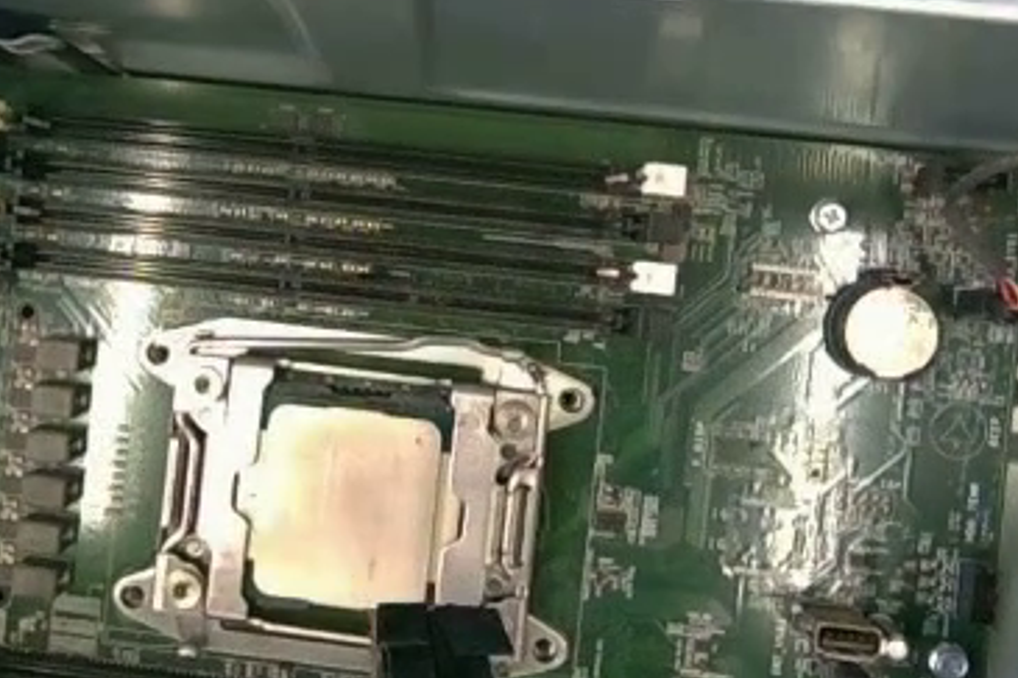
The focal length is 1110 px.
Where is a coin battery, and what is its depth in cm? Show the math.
Position in the image: (877, 327)
Opposite edges: (824, 332), (941, 332)
Span in pixels = 941 - 824 = 117 px
Physical span ~ 2.4 cm
Distance from the camera = focal length * physical span / span in pixels = 1110 * 2.4 / 117 = 22.8 cm
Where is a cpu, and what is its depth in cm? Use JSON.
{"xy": [336, 500], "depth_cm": 24.6}
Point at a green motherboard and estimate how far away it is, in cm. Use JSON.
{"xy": [760, 472], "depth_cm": 24.8}
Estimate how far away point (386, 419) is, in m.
0.245
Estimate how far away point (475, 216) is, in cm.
25.1
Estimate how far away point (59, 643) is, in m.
0.258
